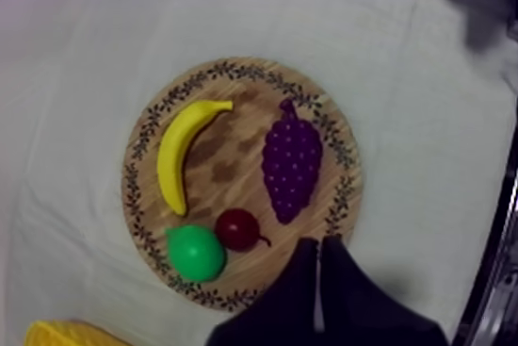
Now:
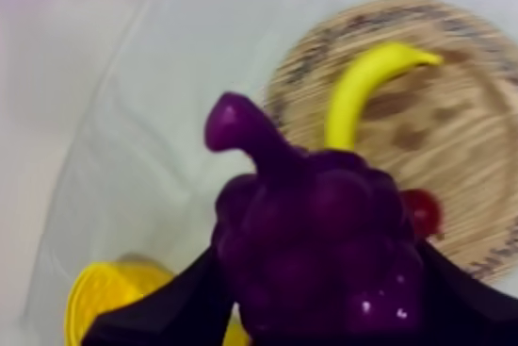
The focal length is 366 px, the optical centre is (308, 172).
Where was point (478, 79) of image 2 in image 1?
[268, 108]
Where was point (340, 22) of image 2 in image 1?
[161, 99]
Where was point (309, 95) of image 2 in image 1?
[149, 161]
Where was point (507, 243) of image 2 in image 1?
[327, 232]
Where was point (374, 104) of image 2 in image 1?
[194, 154]
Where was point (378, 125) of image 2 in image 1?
[200, 170]
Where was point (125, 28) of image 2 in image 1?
[30, 142]
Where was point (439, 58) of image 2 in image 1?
[233, 102]
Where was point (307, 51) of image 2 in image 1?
[142, 128]
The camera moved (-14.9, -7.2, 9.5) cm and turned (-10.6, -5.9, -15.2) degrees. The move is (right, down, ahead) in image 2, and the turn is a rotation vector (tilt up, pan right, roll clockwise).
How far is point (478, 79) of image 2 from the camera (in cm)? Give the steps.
Same point in image 1: (268, 108)
Lens distortion: too large to triangulate
Depth ≈ 34.0 cm
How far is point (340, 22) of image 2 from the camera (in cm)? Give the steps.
Same point in image 1: (161, 99)
Lens distortion: too large to triangulate
Depth ≈ 36.4 cm
